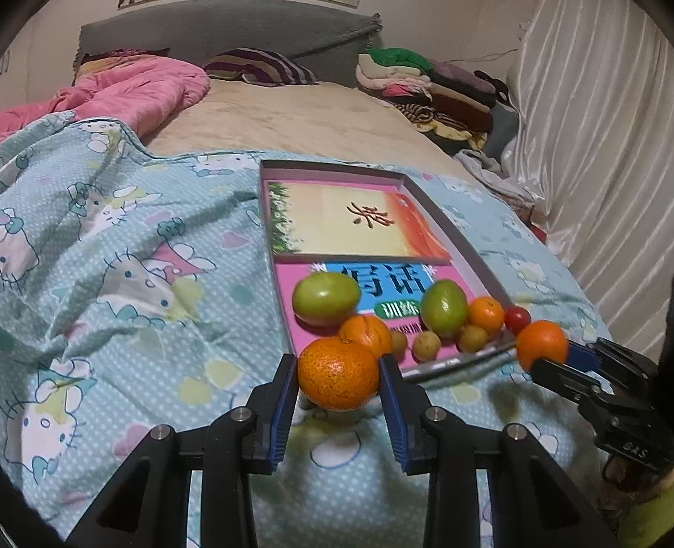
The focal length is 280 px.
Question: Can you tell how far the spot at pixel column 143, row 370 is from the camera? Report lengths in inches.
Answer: 5.3 in

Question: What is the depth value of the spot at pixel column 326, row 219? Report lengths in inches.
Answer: 11.6 in

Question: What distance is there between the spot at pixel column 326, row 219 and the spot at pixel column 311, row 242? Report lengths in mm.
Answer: 45 mm

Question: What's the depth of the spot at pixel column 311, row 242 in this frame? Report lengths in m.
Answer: 0.263 m

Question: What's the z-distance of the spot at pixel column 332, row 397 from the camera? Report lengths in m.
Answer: 0.101 m

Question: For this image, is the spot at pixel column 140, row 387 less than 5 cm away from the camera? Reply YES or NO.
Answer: NO

